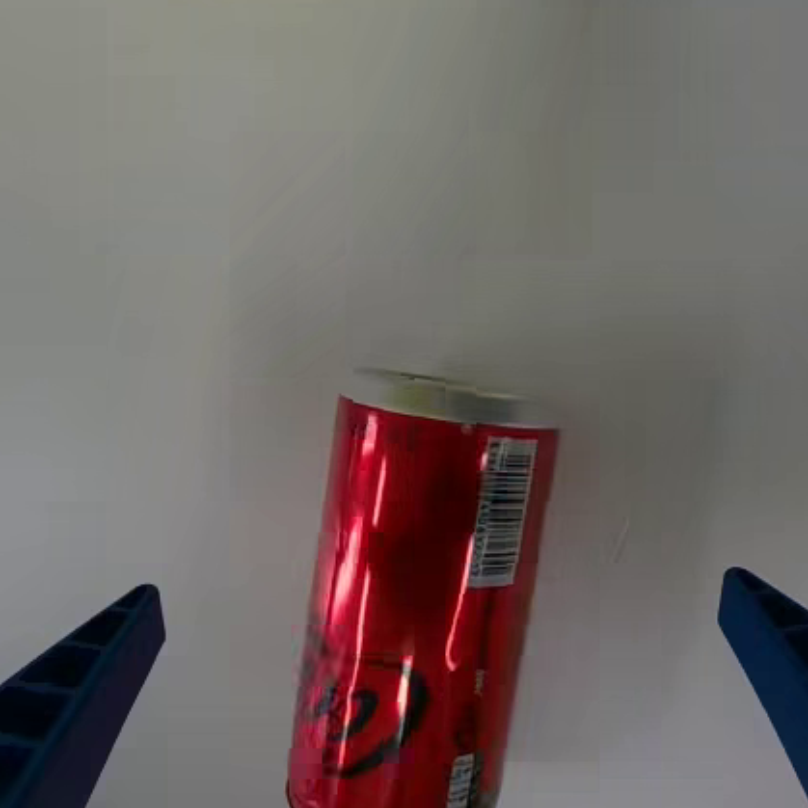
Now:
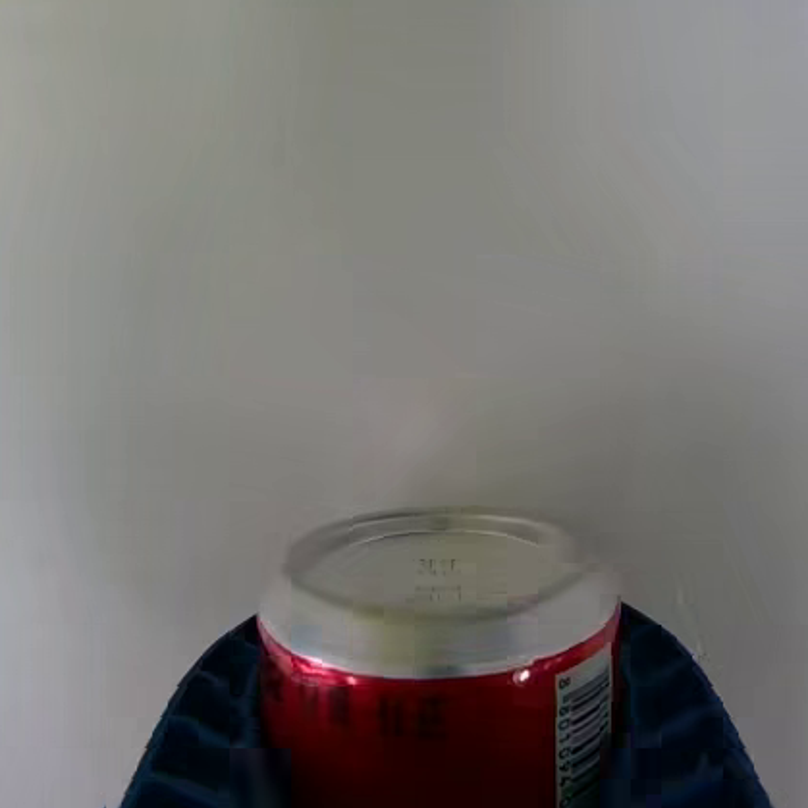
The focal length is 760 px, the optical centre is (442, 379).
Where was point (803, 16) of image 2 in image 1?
[770, 86]
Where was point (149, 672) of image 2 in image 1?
[248, 467]
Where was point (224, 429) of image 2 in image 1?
[329, 310]
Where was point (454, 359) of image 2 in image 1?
[488, 288]
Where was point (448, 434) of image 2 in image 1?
[475, 339]
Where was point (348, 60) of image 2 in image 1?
[454, 78]
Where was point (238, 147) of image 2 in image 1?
[373, 126]
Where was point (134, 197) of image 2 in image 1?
[301, 149]
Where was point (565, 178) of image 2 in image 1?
[585, 176]
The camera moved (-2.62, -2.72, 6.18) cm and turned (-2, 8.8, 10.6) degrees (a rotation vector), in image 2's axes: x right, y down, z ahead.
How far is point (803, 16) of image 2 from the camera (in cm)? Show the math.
In image 1: (770, 86)
Lens distortion: small
Corrected for the turn = (770, 86) rotated by (2, -8.8, -10.6) degrees = (585, 26)
Disparity in x = 585 - 803 = -218 px
Pixels from centre = 585 - 442 = 143 px
Depth = (focal length * move right - pixels from centre * move ahead) / disparity = (760 * (-2.62) - 143 * 6.18) / (-218) = (-1991.2 - 883.74) / (-218) = -2874.94 / (-218) = 13.2 cm
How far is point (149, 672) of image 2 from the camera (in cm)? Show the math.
In image 1: (248, 467)
Lens distortion: small
Corrected for the turn = (248, 467) rotated by (2, -8.8, -10.6) degrees = (138, 491)
Disparity in y = 491 - 672 = -181 px
Pixels from centre = 491 - 379 = 112 px
Depth = (focal length * move down - pixels from centre * move ahead) / disparity = (760 * (-2.72) - 112 * 6.18) / (-181) = (-2067.2 - 692.16) / (-181) = -2759.36 / (-181) = 15.2 cm
